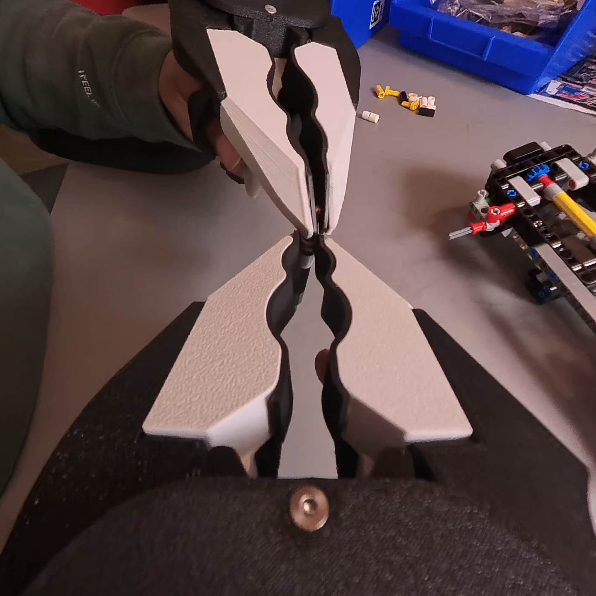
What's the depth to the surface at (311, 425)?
185 millimeters
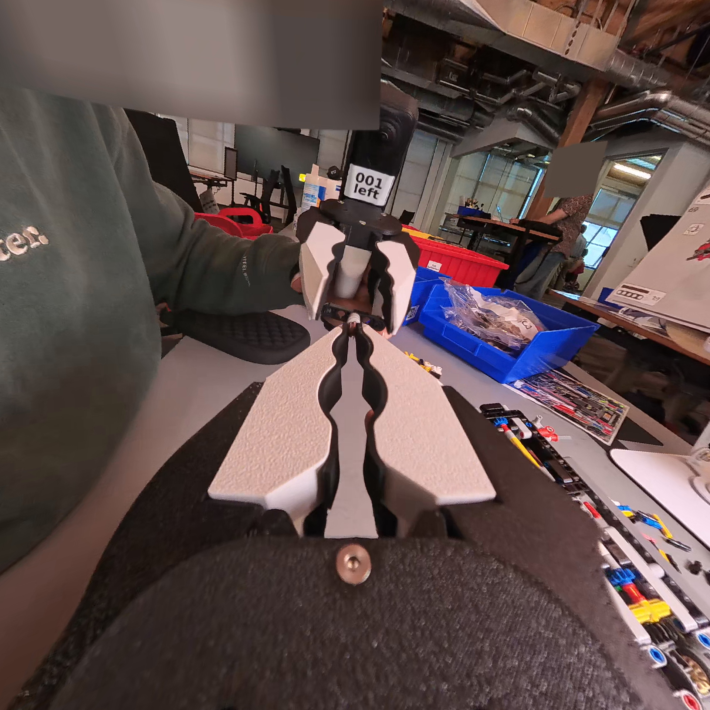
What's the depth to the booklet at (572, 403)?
486 millimeters
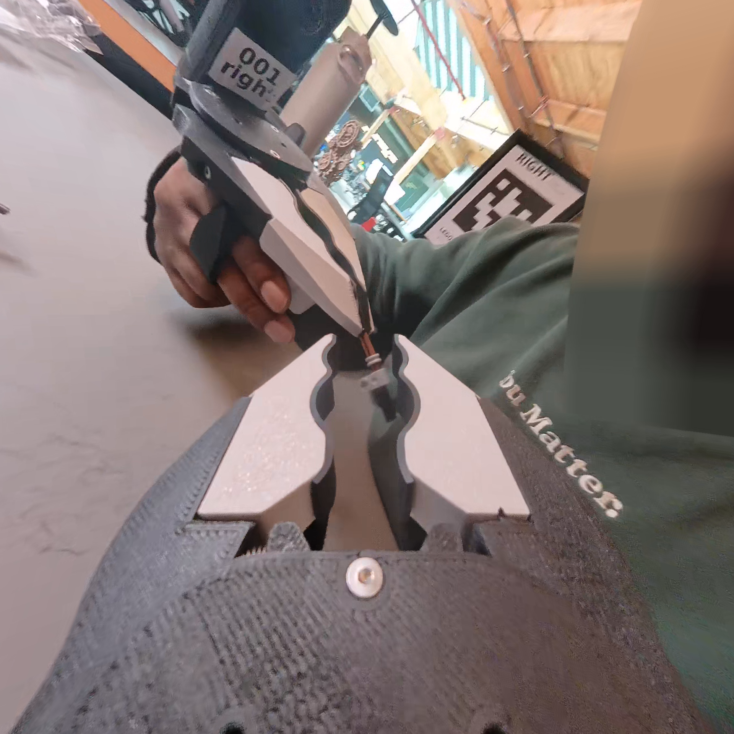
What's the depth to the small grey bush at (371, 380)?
146 millimeters
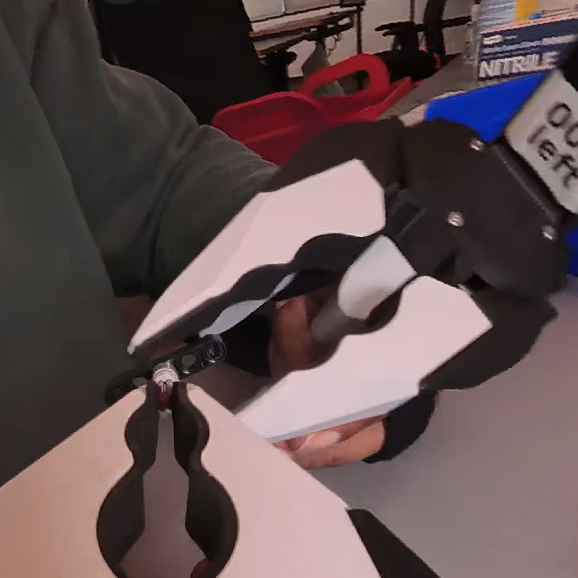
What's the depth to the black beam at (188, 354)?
161 millimeters
